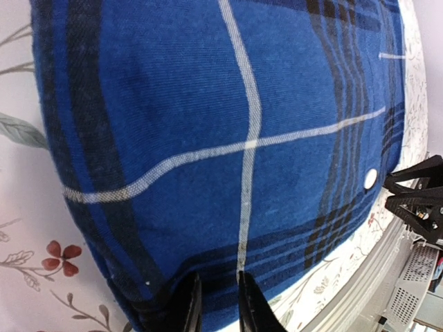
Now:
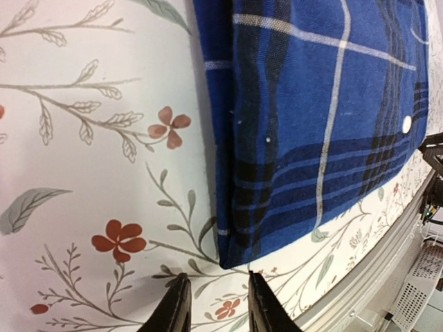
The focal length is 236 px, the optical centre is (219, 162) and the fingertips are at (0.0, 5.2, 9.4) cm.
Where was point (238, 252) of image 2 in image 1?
out of view
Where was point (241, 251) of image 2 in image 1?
out of view
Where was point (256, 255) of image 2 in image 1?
out of view
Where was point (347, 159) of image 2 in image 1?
[278, 247]
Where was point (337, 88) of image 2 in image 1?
[248, 193]
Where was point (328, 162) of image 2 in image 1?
[249, 256]
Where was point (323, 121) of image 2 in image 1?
[233, 227]
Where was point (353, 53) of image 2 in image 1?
[272, 147]
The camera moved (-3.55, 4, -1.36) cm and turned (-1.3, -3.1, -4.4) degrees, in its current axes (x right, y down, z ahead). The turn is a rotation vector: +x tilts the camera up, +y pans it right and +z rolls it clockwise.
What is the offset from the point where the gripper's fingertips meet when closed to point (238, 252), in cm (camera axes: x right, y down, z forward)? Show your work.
Same point in image 1: out of view, so can't triangulate
Depth by eye ≈ 9.3 cm
Right of the camera ≈ 0.8 cm
Down from the camera ≈ 3.8 cm
Offset = (right, down, depth) - fingertips = (0.8, 3.8, 9.3) - (0.0, 5.2, 9.4) = (0.8, -1.4, -0.1) cm
Between the fingers? maybe
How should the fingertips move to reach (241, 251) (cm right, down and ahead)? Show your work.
Same point in image 1: out of view, so can't triangulate
Depth by eye ≈ 9.3 cm
Right of the camera ≈ 0.9 cm
Down from the camera ≈ 3.7 cm
Offset = (right, down, depth) - fingertips = (0.9, 3.7, 9.3) - (0.0, 5.2, 9.4) = (0.9, -1.5, -0.1) cm
Between the fingers? maybe
